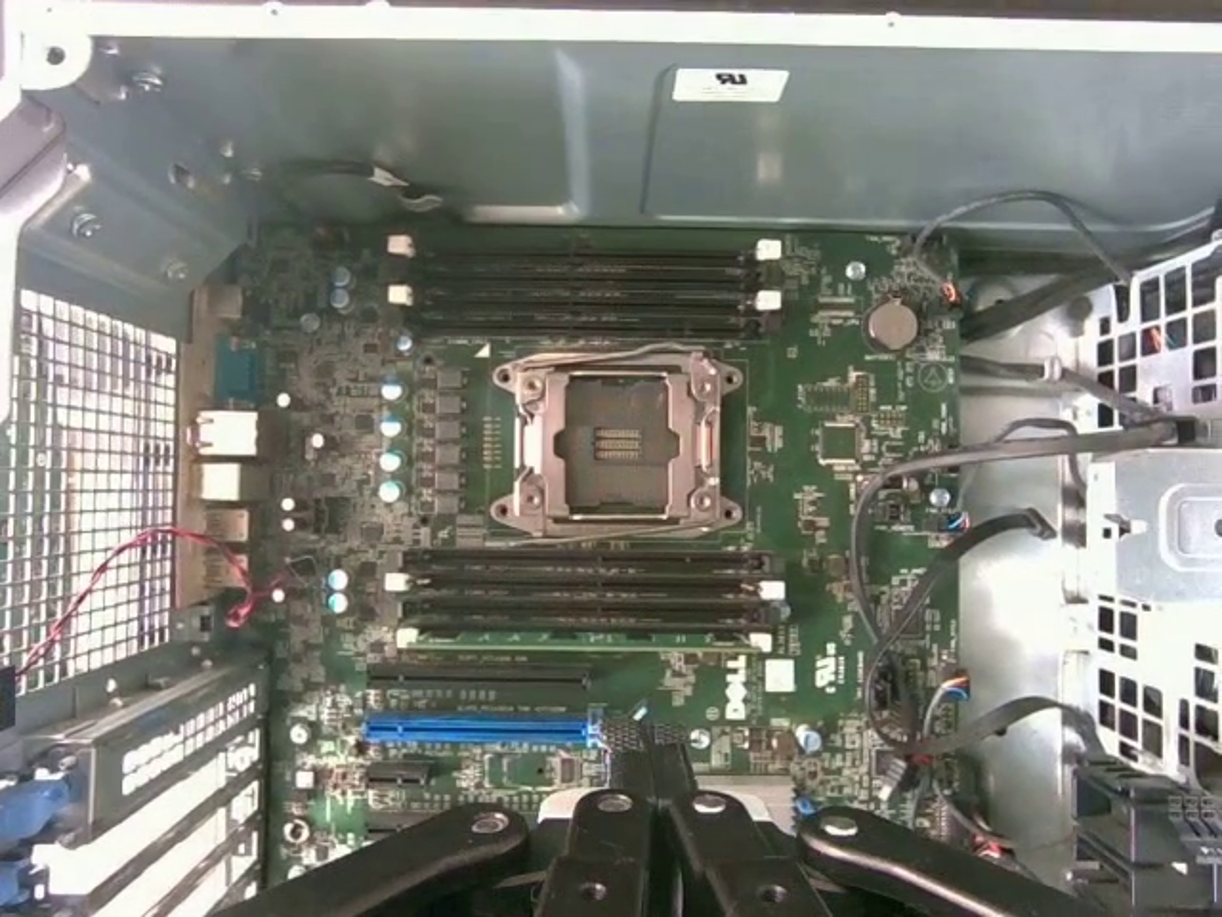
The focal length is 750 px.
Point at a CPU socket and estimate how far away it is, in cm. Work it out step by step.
Position in the image: (617, 440)
Opposite edges: (516, 444), (718, 444)
Size in the image = 718 - 516 = 202 px
Physical size ~ 8.3 cm
Distance from the camera = focal length * physical size / size in the image = 750 * 8.3 / 202 = 30.8 cm
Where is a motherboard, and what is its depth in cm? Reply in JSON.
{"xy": [566, 463], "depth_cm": 30.9}
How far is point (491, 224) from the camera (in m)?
0.315
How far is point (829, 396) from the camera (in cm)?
31.4
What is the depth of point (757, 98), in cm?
21.3
